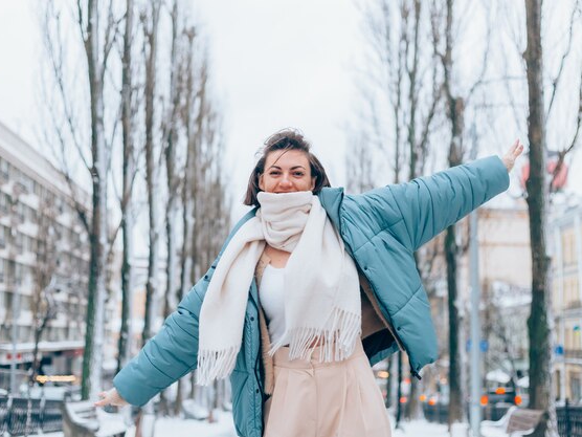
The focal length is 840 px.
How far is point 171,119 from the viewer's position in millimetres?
21560

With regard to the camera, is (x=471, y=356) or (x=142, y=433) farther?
(x=471, y=356)

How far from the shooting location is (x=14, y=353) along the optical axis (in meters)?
31.3

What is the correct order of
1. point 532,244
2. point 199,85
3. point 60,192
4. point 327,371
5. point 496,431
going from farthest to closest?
point 60,192, point 199,85, point 496,431, point 532,244, point 327,371

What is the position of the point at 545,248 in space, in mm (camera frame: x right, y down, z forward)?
(3645, 434, 12026)

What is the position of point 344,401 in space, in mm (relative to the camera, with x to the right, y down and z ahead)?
(188, 638, 2918)

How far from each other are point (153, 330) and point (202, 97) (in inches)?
352

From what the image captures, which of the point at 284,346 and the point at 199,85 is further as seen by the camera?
the point at 199,85

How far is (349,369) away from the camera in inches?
118

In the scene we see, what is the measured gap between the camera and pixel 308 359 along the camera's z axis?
2.95 m

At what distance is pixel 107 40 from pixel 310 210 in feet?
47.8

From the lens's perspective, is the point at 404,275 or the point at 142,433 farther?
the point at 142,433

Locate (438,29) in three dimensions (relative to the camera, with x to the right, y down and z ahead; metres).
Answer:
(3.50, -4.48, 19.96)

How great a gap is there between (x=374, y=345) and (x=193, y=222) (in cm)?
2559

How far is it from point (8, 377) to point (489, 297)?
3149cm

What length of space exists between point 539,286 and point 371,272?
9.69 meters

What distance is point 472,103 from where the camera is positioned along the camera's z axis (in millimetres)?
19345

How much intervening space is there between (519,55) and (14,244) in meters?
31.9

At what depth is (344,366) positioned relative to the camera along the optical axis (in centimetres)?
298

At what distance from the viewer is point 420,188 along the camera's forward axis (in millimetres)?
3203

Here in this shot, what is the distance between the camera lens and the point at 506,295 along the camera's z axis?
63594 millimetres

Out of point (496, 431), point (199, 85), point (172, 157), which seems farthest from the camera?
point (199, 85)

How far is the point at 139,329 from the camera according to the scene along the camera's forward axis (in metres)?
67.3
